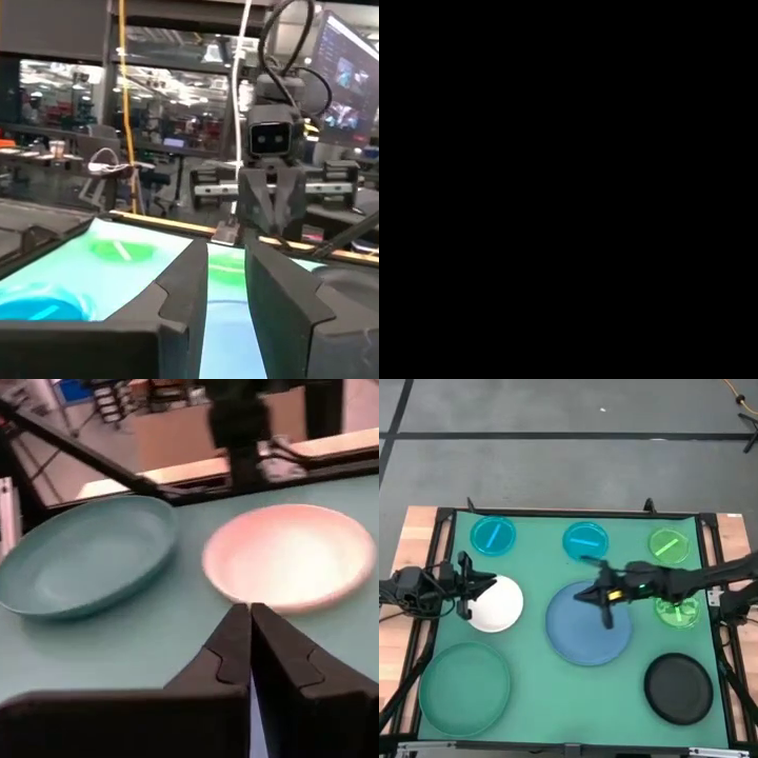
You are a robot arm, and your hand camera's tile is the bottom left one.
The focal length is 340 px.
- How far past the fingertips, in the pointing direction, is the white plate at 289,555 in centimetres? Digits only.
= 29.3
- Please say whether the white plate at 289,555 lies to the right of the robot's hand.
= yep
